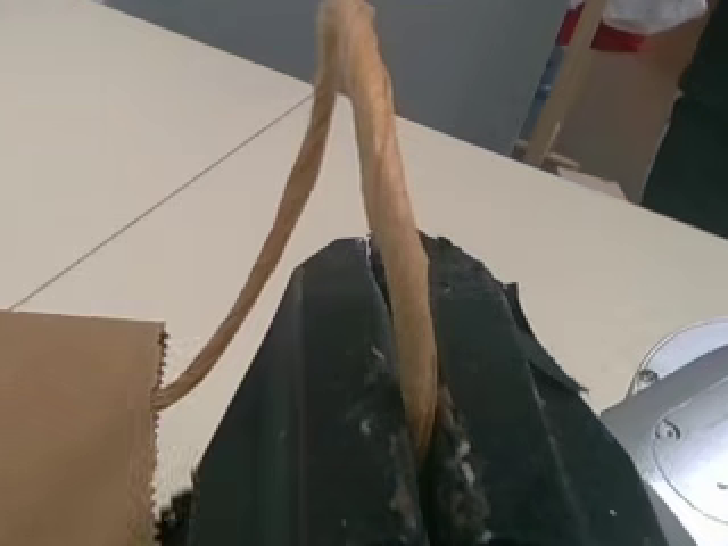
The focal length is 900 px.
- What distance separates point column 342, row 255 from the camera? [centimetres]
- 8.1 cm or so.
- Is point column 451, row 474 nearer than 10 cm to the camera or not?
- yes
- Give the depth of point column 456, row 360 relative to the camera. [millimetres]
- About 69 mm.
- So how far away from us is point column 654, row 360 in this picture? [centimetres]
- The camera is 21.1 cm from point column 654, row 360.
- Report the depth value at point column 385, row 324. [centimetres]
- I'd say 7.2 cm.
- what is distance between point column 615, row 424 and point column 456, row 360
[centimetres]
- About 13.3 cm, straight-line.
